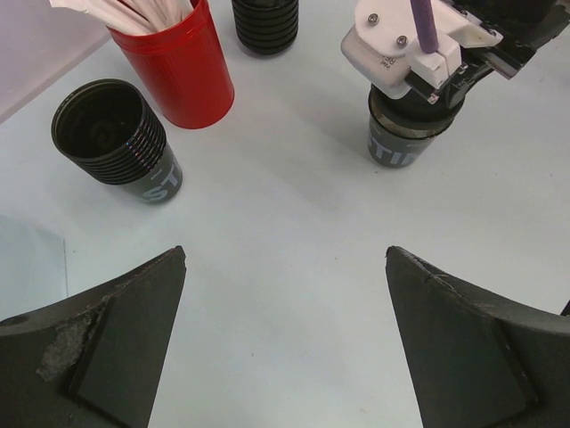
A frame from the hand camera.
**Question:** Which has less clearance from the photo's bottom edge, the black cup at x=108, y=129 or the red cup at x=179, y=61?
**Answer:** the black cup

**Question:** Suppose a robot drags the black cup at x=108, y=129 a little to the right. Relative to the image, is that toward the centre or away from the centre?
**Answer:** toward the centre

